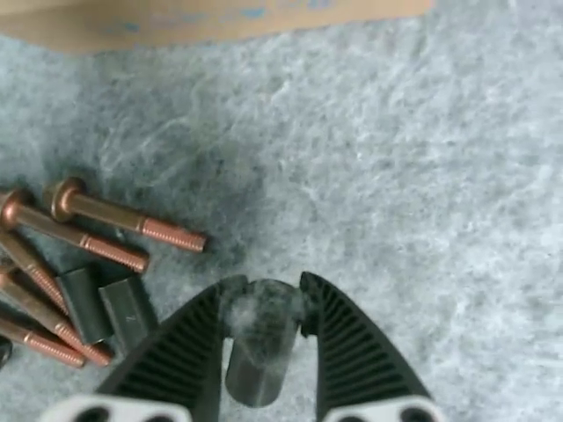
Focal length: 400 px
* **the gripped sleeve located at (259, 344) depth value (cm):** 11
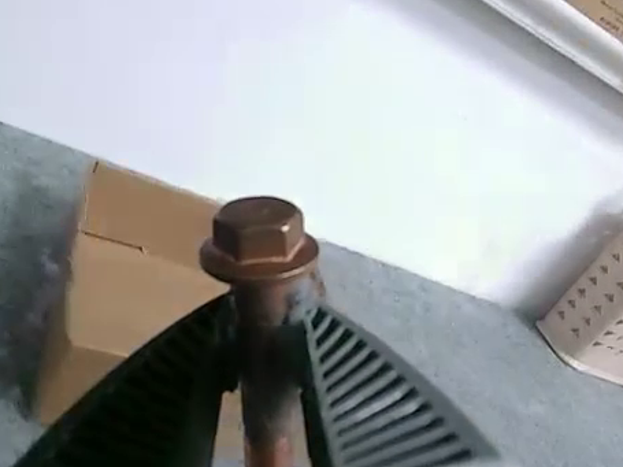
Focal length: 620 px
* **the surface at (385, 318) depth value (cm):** 51
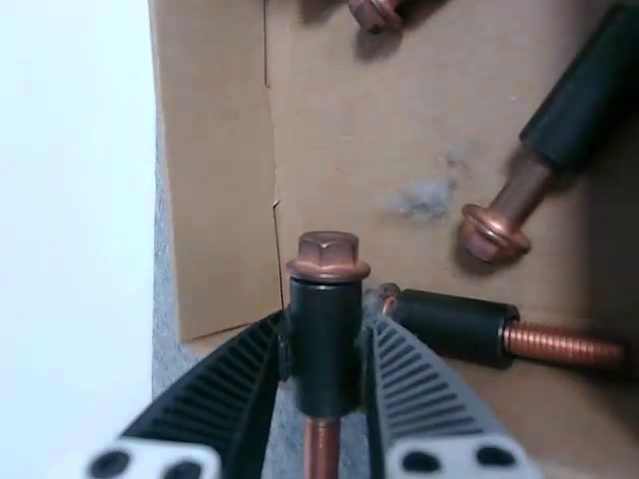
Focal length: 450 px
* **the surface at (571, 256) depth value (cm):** 12
